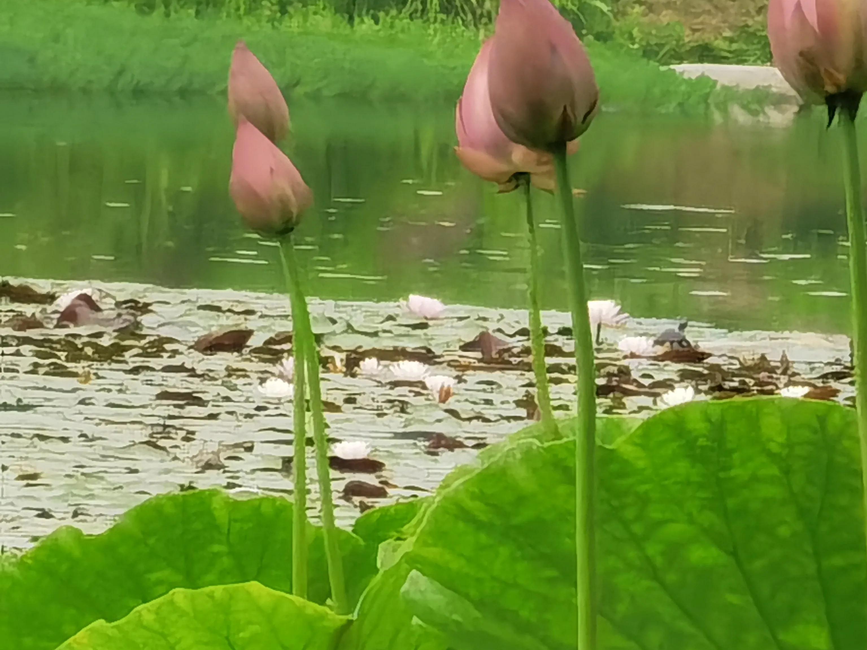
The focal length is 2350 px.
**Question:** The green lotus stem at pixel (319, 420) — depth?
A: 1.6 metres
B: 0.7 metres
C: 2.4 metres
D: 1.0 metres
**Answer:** A: 1.6 metres

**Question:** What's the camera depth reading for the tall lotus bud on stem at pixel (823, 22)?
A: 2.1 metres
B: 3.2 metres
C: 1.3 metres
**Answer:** C: 1.3 metres

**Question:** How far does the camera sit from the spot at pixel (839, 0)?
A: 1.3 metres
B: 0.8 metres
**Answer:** A: 1.3 metres

